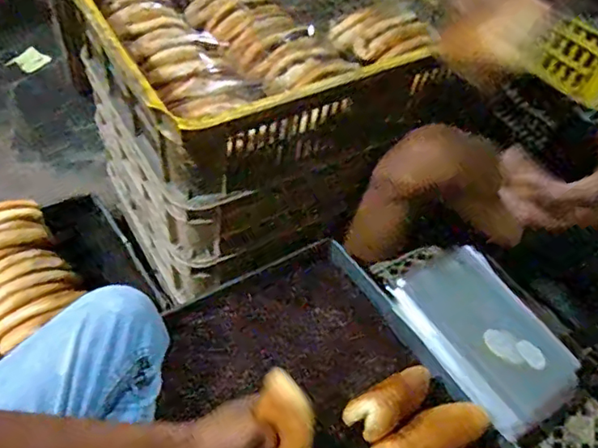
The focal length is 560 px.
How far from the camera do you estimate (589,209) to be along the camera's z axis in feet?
1.948

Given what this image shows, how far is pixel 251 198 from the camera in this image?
763mm

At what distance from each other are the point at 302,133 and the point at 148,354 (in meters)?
0.349

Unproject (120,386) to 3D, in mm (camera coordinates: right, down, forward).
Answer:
(-179, 163, 544)

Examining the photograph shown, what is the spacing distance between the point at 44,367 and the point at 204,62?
473 millimetres

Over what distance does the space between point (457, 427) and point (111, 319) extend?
15.87 inches

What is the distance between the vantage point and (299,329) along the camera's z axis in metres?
0.754

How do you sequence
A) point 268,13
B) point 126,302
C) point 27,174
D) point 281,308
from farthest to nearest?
1. point 27,174
2. point 268,13
3. point 281,308
4. point 126,302

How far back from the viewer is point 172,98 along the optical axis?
0.747 m

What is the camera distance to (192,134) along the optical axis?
2.060 feet

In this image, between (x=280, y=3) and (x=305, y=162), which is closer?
(x=305, y=162)

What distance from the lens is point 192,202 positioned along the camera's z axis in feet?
2.345

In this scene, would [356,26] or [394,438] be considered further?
[356,26]

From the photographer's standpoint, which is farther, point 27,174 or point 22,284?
point 27,174

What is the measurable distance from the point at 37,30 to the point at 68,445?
1.296 m

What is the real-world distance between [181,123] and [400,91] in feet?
1.088

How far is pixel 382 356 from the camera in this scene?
0.732 meters

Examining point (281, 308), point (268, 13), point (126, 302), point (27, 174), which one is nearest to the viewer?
point (126, 302)

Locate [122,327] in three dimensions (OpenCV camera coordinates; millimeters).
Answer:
(-181, 107, 562)

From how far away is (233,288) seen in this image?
777mm

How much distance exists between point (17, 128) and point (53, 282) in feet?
1.821

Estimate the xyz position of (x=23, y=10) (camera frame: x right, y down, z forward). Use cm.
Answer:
(-70.5, -54.7, 139.4)

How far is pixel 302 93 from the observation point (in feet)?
2.210
